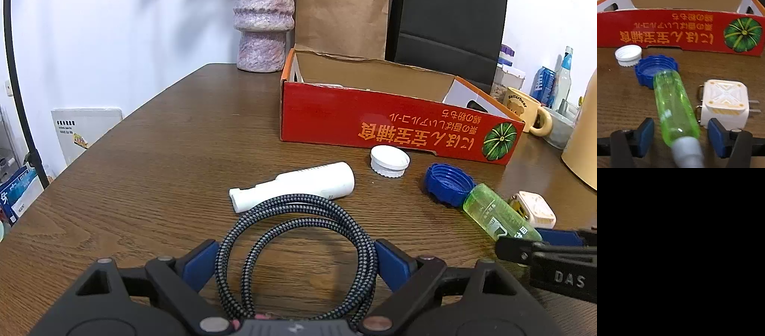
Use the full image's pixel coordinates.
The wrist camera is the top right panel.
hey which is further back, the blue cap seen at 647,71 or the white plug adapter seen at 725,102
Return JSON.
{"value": "blue cap"}
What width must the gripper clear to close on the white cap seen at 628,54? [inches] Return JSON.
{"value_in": 1.5}
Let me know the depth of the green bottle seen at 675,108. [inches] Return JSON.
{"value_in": 5.5}
